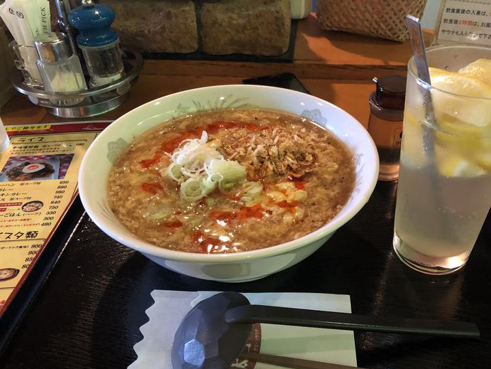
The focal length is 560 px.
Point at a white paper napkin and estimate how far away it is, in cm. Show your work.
Position in the image: (271, 343)
Endpoints: (135, 348), (354, 348)
Span in the image = 354 - 135 = 219 px
Real span: about 14.0 cm
Distance from the camera = focal length * real span / span in the image = 560 * 14.0 / 219 = 35.8 cm
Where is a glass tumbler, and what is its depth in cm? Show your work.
Position in the image: (455, 158)
Endpoints: (421, 271), (489, 47)
Span in the image = sqrt((489 - 421)^2 + (271 - 47)^2) = 234 px
Real span: about 15.4 cm
Distance from the camera = focal length * real span / span in the image = 560 * 15.4 / 234 = 36.9 cm
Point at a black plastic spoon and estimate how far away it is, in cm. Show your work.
Position in the image: (238, 317)
Endpoints: (174, 338), (472, 323)
Span in the image = sqrt((472 - 174)^2 + (338 - 323)^2) = 298 px
Real span: about 18.4 cm
Distance from the camera = focal length * real span / span in the image = 560 * 18.4 / 298 = 34.6 cm
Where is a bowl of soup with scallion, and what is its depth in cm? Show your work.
Position in the image: (228, 178)
Endpoints: (79, 189), (377, 168)
Span in the image = sqrt((377 - 79)^2 + (189 - 168)^2) = 299 px
Real span: about 23.0 cm
Distance from the camera = focal length * real span / span in the image = 560 * 23.0 / 299 = 43.1 cm
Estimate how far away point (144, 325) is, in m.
0.370
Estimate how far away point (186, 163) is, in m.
0.436
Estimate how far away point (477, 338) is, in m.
0.361
